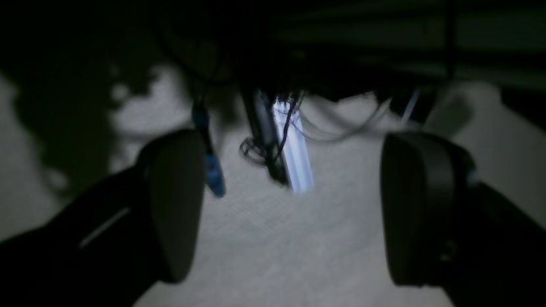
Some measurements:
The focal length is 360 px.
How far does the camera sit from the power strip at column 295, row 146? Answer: 84 cm
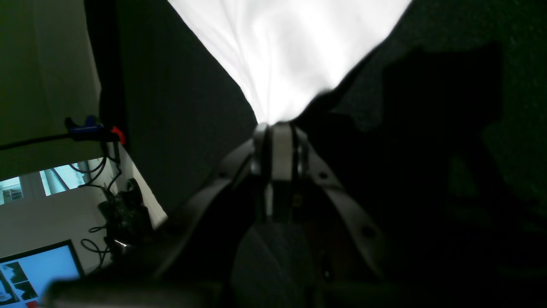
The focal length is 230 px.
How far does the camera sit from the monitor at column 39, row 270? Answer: 68 cm
